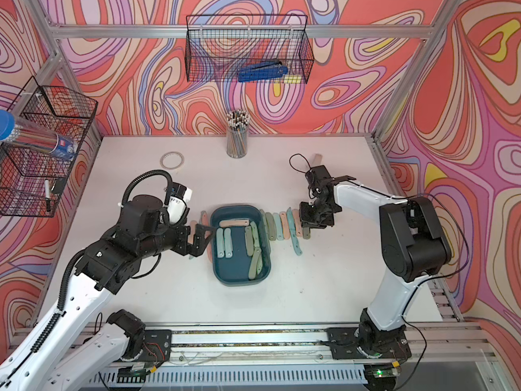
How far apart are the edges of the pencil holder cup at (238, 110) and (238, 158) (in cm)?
19.7
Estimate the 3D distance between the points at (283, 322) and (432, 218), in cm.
48.2
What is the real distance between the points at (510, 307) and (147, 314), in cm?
91.3
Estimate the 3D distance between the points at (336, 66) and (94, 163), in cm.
97.4
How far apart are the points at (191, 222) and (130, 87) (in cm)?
54.9
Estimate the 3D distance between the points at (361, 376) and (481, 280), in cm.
40.9
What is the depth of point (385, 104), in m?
1.158
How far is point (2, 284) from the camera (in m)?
0.736
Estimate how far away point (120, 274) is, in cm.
48.2
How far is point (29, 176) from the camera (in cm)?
76.7
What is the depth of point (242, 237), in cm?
93.3
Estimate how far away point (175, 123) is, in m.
1.224
